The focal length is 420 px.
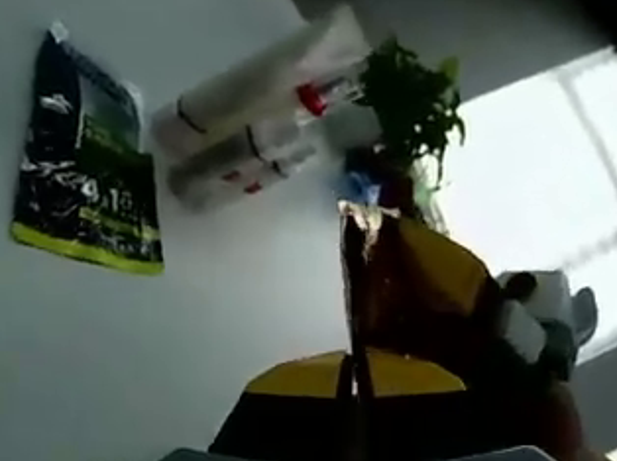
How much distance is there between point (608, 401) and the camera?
1.81 m

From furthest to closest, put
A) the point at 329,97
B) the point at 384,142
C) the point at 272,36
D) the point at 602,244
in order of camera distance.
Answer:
the point at 602,244 → the point at 384,142 → the point at 272,36 → the point at 329,97

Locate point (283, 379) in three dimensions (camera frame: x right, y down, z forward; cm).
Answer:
(-0.7, 3.9, 10.2)

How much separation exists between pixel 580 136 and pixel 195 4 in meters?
2.43

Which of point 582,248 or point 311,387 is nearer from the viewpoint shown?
point 311,387

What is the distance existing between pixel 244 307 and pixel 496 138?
2.31 m

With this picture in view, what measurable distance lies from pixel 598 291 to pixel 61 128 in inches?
100.26

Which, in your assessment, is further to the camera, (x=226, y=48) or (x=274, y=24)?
(x=274, y=24)

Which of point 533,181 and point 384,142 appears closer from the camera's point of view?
point 384,142

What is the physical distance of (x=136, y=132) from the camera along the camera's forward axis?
0.30 metres

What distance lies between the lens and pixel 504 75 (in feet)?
7.44

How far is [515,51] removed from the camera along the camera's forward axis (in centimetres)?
225.0

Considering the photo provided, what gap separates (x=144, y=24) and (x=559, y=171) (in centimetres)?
241.5

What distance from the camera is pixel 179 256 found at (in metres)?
0.31

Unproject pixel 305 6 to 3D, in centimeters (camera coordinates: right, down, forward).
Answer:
(-4.6, -165.1, 277.0)

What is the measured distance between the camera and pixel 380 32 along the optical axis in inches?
100.86

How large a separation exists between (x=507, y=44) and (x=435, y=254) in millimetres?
2722

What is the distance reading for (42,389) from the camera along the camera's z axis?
160mm

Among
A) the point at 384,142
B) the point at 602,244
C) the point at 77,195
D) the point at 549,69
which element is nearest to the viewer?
the point at 77,195

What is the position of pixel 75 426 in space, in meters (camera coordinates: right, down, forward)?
(-0.118, 0.102, 0.169)

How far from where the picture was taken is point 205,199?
345 mm

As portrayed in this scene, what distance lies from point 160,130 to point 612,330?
99.96 inches

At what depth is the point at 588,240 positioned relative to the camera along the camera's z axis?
201.6 cm
